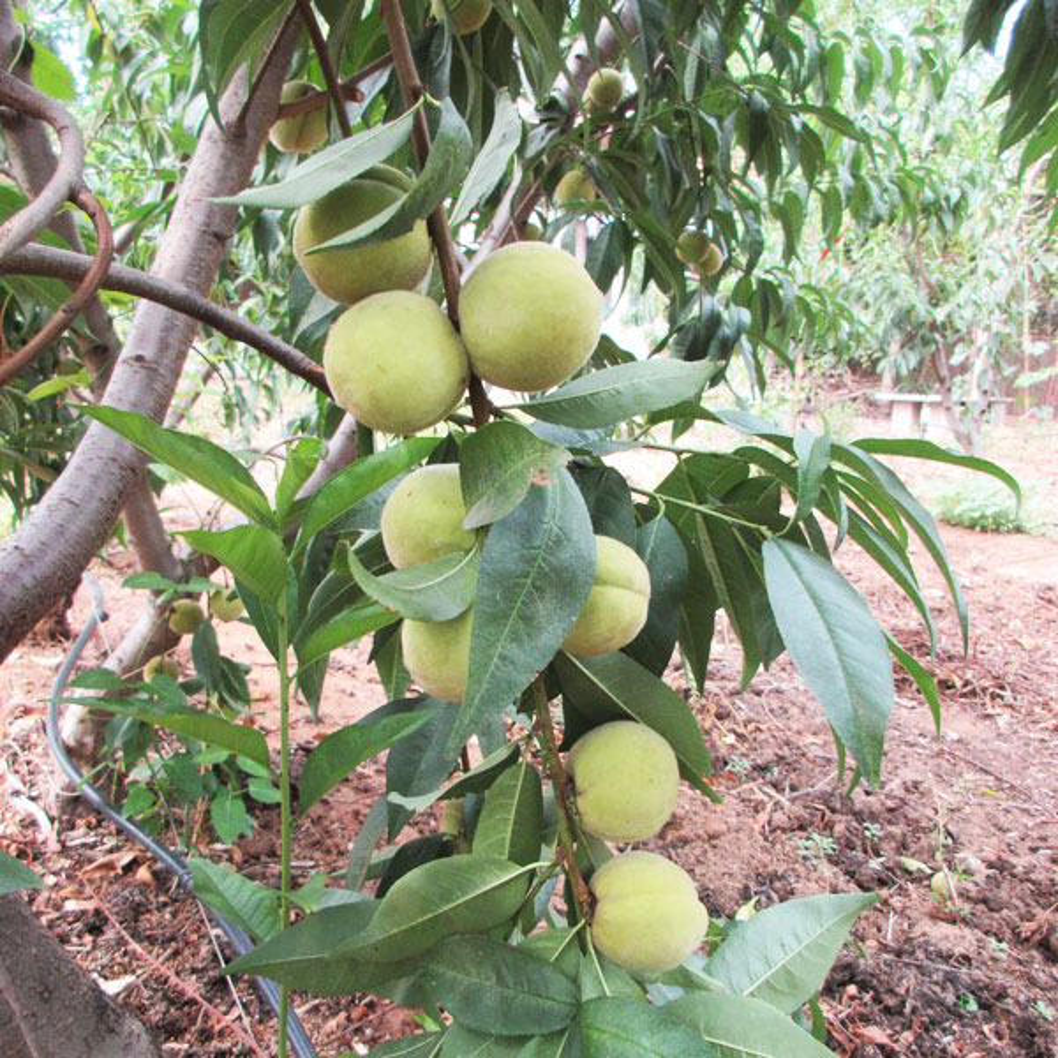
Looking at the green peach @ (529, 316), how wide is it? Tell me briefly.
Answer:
Around 6.2 cm across.
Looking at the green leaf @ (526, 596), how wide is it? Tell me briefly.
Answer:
Around 4.3 cm across.
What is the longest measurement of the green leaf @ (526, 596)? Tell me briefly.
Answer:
My estimate is 12.5 cm.
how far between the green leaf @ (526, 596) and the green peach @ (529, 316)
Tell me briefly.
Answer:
My estimate is 12.1 cm.
